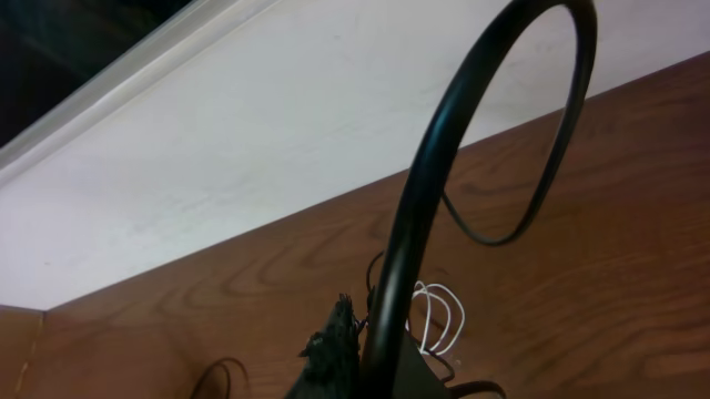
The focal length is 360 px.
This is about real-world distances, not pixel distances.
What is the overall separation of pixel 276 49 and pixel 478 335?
42.9 centimetres

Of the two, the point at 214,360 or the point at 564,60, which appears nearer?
the point at 564,60

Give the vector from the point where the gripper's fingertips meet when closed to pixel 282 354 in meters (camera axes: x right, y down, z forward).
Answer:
(-0.115, 0.226, 0.501)

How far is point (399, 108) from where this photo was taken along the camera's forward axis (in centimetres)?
49.5

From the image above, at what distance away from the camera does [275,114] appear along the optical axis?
477 millimetres

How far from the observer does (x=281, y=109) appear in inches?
18.50

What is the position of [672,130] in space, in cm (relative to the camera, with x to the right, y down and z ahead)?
(41.2, -8.7, 45.7)

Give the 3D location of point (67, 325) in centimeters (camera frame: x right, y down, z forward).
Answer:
(-75.6, 34.0, 94.6)

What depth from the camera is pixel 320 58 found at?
0.409 meters

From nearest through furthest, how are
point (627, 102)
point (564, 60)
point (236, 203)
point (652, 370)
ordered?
point (652, 370) < point (564, 60) < point (627, 102) < point (236, 203)

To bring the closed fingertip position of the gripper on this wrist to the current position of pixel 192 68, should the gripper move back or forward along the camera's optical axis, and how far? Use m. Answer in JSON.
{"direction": "forward", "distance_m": 0.304}

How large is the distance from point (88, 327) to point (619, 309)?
3.611 feet

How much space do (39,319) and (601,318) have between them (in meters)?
1.334

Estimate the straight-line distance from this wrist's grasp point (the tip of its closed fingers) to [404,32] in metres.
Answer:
0.374

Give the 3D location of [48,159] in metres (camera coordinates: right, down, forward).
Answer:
(-0.429, -0.055, 0.503)

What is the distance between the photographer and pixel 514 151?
1.803 feet

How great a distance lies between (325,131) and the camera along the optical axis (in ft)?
1.697

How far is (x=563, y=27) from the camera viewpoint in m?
0.417

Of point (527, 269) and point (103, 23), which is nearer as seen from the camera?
point (527, 269)

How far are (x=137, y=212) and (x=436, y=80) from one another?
0.556 meters

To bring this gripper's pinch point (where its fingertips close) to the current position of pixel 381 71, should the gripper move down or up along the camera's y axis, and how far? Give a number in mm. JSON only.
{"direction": "up", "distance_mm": 188}

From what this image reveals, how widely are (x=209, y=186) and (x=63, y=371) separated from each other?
0.696 metres

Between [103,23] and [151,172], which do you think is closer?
[151,172]

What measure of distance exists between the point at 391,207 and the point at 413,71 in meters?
0.243

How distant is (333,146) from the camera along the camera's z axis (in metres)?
0.549

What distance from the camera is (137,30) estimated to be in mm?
1553

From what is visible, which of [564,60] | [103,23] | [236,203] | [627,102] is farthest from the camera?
[103,23]
